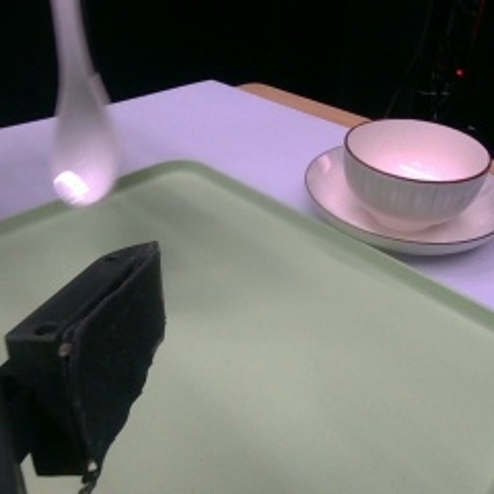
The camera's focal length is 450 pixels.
Planning a pinch grasp: is the white bowl narrower than the 4 cm finger gap?
A) No B) Yes
A
From this vantage point, how far off is the white bowl?
A) 10.6 cm B) 16.3 cm C) 25.2 cm D) 38.8 cm
D
Estimate the true distance between the pale green tray at 342,381 and the white bowl at 418,163.
A) 31.7 cm B) 21.7 cm C) 14.8 cm D) 10.1 cm
B
